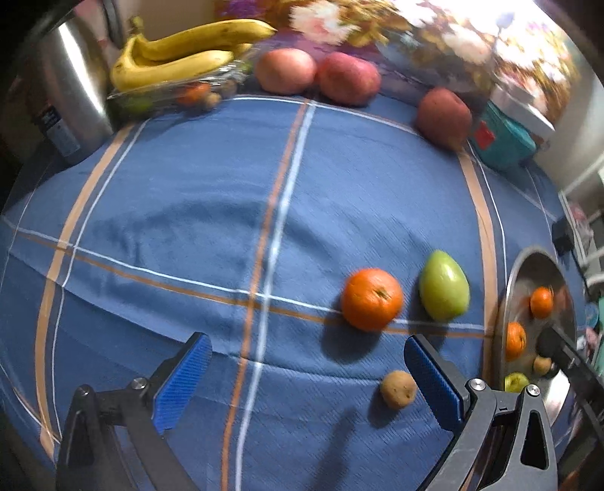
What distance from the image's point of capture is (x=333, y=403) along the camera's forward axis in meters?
0.131

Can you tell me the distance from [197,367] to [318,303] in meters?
0.086

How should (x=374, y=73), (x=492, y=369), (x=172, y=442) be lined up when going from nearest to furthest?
(x=172, y=442) < (x=492, y=369) < (x=374, y=73)

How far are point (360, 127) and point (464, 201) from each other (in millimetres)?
137

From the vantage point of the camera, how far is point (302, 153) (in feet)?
0.633

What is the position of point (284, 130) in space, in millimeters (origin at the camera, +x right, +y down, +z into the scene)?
(-21, -134, 201)

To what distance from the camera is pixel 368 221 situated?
6.85 inches

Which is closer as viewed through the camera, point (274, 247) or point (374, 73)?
point (274, 247)

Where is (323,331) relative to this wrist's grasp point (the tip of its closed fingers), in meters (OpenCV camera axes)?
(0.012, 0.008, 0.016)

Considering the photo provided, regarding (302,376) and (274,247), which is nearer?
(302,376)

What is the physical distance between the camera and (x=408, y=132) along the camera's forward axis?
8.85 inches

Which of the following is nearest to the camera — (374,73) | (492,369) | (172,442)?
(172,442)

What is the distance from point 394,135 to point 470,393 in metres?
0.253

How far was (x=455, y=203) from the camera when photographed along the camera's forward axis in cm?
19.3

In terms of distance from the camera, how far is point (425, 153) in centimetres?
21.4

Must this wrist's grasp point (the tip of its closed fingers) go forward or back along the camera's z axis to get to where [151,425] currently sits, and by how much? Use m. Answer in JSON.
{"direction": "back", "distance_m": 0.086}

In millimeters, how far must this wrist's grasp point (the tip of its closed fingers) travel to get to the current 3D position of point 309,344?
21

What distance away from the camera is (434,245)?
0.174m

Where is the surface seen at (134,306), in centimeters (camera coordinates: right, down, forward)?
(-12.5, 3.0, 13.5)

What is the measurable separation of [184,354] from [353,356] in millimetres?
106

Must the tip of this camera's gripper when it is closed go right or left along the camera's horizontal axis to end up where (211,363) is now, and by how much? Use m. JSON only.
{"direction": "left", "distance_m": 0.061}

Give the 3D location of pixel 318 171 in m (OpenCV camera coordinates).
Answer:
(0.011, -0.081, 0.187)

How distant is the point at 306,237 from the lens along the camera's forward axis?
0.543ft

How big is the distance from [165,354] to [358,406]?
135 mm

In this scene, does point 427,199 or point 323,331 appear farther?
point 427,199

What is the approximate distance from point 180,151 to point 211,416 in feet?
0.752

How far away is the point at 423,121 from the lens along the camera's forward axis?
0.697 ft
